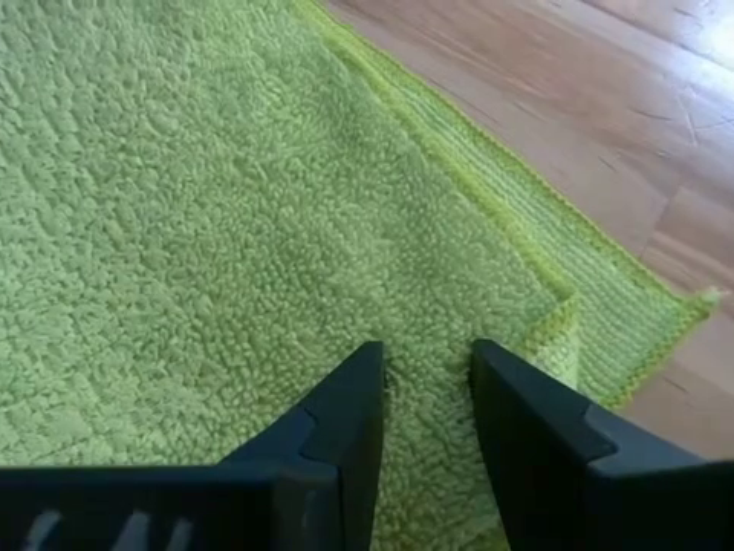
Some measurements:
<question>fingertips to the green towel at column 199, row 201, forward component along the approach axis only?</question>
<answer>30 mm</answer>
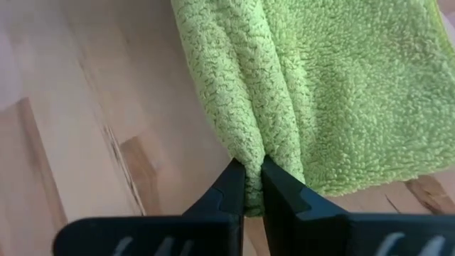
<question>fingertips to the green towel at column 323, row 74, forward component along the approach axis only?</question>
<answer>22 mm</answer>
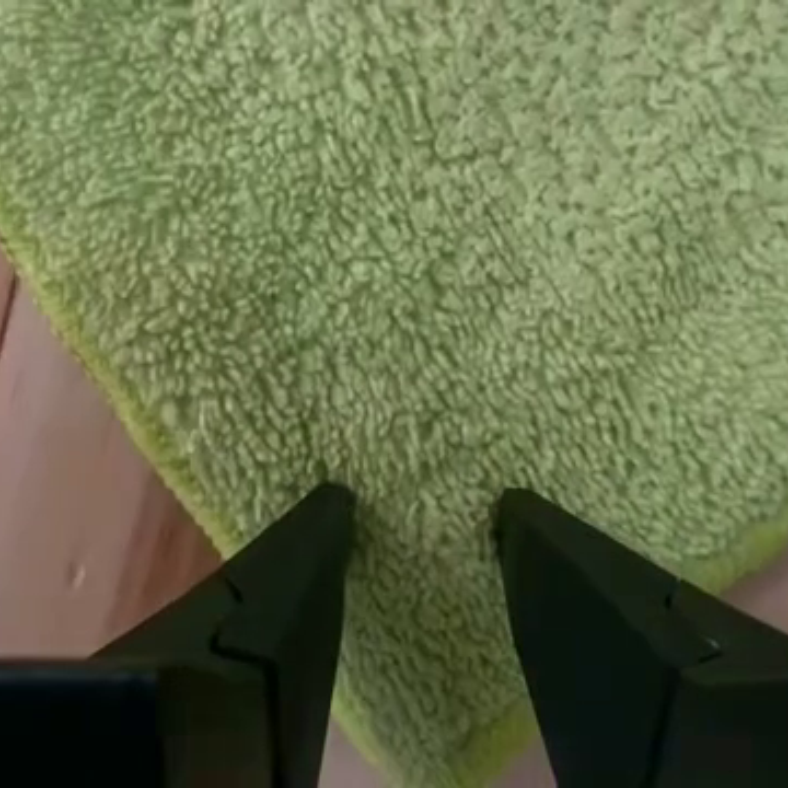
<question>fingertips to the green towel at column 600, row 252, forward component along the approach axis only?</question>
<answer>10 mm</answer>
